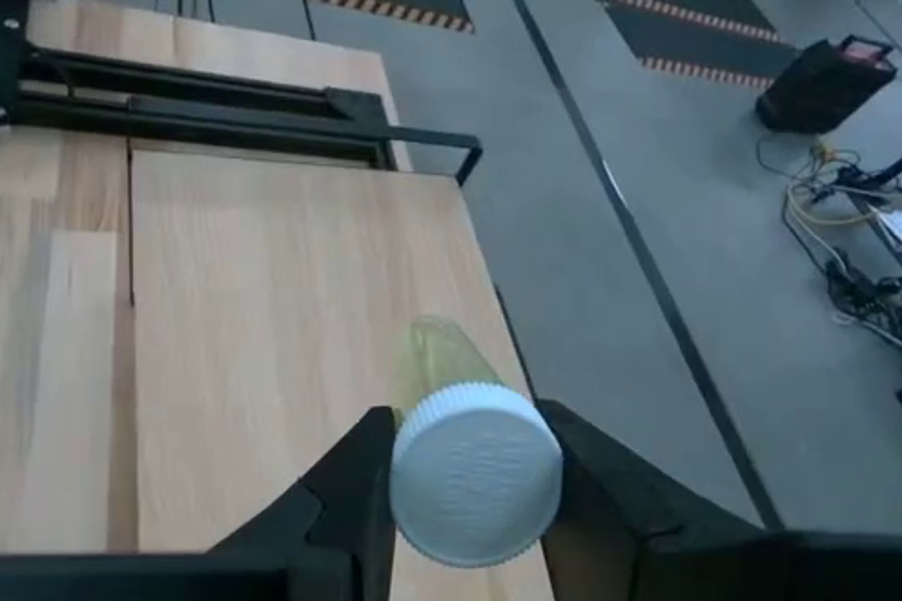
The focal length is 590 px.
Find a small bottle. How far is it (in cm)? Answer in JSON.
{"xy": [474, 483], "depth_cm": 8.6}
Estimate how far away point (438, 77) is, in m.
2.240
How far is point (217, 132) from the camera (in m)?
0.539
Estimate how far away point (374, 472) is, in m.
0.081
